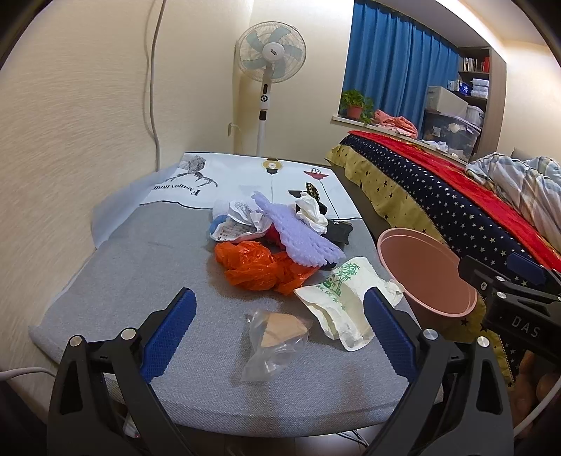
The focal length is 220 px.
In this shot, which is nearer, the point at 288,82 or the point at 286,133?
the point at 288,82

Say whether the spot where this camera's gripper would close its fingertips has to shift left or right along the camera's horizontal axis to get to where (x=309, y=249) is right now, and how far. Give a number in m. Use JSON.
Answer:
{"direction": "right", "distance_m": 0.033}

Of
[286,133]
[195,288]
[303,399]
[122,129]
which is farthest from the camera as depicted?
[286,133]

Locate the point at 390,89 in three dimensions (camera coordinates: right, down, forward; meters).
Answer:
(1.241, -1.567, 1.832)

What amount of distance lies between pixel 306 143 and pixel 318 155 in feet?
0.498

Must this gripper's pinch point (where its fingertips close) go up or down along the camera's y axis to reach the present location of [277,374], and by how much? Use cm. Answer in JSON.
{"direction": "down", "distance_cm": 9.8}

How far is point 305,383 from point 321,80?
69.36 inches

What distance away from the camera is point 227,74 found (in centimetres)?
94.4

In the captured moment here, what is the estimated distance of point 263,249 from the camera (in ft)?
0.785

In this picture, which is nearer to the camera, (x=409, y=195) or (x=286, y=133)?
(x=409, y=195)

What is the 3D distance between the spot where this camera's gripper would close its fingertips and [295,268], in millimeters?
111

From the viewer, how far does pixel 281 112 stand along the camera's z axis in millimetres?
1477

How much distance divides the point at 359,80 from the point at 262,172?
210.6 centimetres

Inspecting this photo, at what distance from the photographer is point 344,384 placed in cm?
15.7

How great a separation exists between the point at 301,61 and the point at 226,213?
1.269 meters

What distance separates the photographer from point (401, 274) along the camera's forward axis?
0.475 meters

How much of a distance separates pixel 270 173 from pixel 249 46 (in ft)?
3.276

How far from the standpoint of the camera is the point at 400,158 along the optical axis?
643mm

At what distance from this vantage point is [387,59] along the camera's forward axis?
164.4 cm

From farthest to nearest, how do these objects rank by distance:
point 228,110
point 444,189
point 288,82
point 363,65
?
point 363,65 > point 288,82 > point 228,110 > point 444,189

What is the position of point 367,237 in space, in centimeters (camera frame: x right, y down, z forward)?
(15.9, 1.6, 37.5)

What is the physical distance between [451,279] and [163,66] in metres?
0.824

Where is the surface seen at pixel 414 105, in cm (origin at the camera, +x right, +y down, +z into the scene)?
(160.4, -148.0, 189.8)

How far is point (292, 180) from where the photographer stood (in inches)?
22.59

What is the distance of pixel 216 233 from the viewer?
30.3 centimetres

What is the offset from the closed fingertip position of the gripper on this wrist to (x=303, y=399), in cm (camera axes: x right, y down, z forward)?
(2.0, 11.3, 1.3)

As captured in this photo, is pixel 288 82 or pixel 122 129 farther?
pixel 288 82
